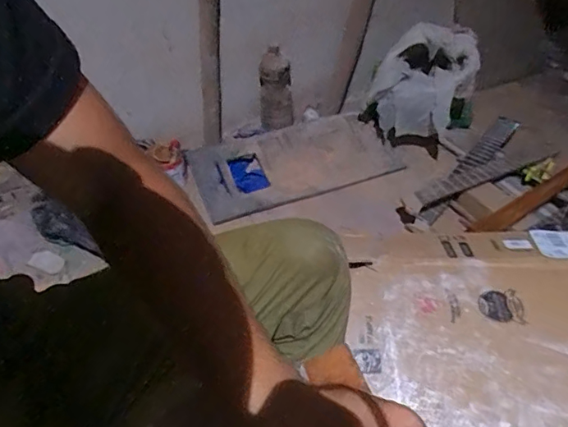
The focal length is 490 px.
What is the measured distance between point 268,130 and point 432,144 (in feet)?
1.65

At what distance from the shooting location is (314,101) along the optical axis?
5.233 ft

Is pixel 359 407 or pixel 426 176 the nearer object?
pixel 359 407

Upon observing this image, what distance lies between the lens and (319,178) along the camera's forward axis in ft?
4.61

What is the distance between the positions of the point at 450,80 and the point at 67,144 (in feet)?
3.87

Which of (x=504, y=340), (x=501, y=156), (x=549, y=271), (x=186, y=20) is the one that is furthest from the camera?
(x=501, y=156)

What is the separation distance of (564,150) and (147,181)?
4.451ft

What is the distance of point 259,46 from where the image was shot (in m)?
1.40

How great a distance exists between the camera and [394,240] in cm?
78.9

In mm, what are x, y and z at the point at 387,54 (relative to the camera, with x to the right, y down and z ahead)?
(294, -453, 1389)

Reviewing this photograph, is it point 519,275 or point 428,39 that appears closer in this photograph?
point 519,275

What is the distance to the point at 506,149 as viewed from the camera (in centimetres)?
146.0

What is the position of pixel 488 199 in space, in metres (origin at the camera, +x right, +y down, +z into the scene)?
(0.544, -0.036, 1.294)

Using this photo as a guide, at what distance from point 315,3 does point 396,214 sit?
0.73 m

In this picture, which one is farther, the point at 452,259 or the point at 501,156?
the point at 501,156

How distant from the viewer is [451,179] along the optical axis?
4.117ft

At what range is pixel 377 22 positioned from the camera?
141.6cm

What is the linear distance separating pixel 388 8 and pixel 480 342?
106.0 cm

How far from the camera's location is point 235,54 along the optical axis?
56.46 inches

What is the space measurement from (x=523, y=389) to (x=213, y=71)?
3.705ft

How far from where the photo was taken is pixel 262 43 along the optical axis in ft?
4.59

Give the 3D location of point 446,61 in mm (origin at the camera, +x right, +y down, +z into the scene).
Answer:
(470, -437, 1404)

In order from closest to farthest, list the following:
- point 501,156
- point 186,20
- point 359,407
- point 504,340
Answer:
point 359,407
point 504,340
point 186,20
point 501,156
